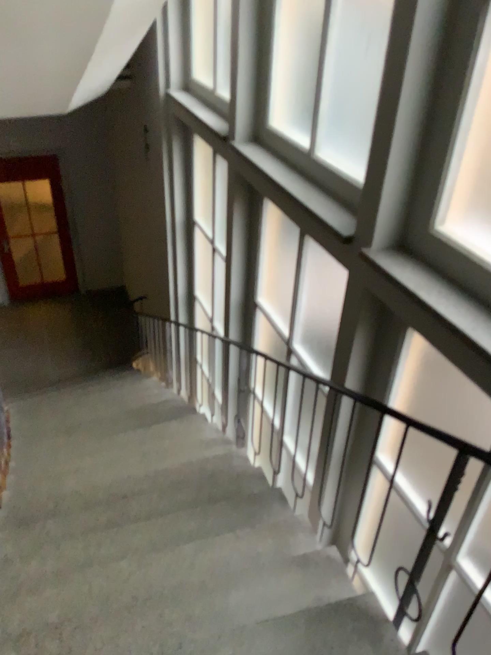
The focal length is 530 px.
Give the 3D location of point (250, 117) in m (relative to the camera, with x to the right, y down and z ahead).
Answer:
(0.04, -1.31, 3.47)

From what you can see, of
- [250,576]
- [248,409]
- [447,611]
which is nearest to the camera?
[447,611]

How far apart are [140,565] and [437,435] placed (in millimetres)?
1546

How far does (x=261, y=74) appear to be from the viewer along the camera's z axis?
3.33 meters

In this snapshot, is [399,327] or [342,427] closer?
[399,327]

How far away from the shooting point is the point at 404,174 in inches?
84.3

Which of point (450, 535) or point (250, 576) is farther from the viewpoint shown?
point (250, 576)

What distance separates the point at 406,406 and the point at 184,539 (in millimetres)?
1281

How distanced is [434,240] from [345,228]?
49 centimetres

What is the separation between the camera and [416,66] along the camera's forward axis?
190 cm

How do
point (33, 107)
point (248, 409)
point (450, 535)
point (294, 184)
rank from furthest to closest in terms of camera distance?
point (33, 107), point (248, 409), point (294, 184), point (450, 535)

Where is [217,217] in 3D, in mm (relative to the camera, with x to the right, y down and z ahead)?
(-235, -893, 4645)

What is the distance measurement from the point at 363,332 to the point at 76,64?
289 cm

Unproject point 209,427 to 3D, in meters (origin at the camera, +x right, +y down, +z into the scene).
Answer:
(-0.29, 0.89, 4.47)

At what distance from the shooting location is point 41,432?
4863mm

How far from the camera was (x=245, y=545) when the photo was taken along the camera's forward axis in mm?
2590

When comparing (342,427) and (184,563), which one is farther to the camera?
(342,427)

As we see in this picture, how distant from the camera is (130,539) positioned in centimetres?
274

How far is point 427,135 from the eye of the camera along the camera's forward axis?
2.02 m

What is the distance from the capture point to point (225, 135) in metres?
3.87

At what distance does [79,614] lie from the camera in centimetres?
214

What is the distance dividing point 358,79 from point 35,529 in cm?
284

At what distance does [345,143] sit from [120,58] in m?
2.33
